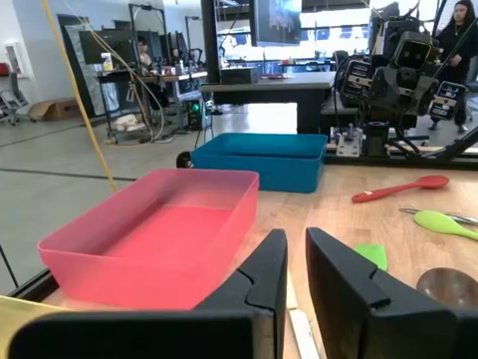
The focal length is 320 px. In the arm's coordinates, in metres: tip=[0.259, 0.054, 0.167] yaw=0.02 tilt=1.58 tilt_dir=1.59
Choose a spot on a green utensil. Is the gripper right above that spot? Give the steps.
Green utensil: at (432, 219)
Going straight down, the gripper lands: below the picture
Offset right in the picture ~ 0.231 m
Offset up in the picture ~ 0.323 m
Picture right, in the arm's axes = (cos(yaw), sin(yaw)) = (cos(0.02), sin(0.02)) = (1.000, 0.020)
Picture up, in the arm's axes = (-sin(yaw), cos(yaw)) = (-0.020, 1.000)
Move = offset right * picture right + offset up * picture up = 0.231 * (1.000, 0.020) + 0.323 * (-0.020, 1.000) = (0.225, 0.328) m
Goal = tip + move = (0.259, 0.054) + (0.225, 0.328) = (0.484, 0.382) m
Distance to move = sqrt(0.225**2 + 0.328**2) = 0.398 m
Lined up (within 0.02 m)? 0.398 >= 0.02, so no
